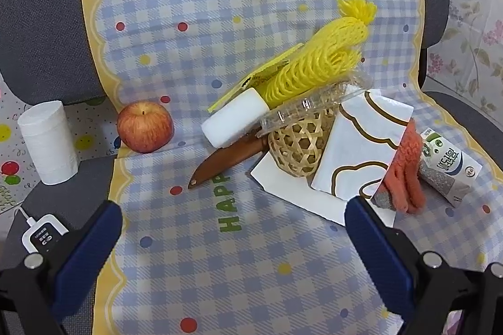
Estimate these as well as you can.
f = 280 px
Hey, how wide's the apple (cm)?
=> 8.0 centimeters.
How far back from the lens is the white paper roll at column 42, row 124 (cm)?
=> 30.1 centimeters.
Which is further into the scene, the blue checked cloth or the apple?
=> The apple.
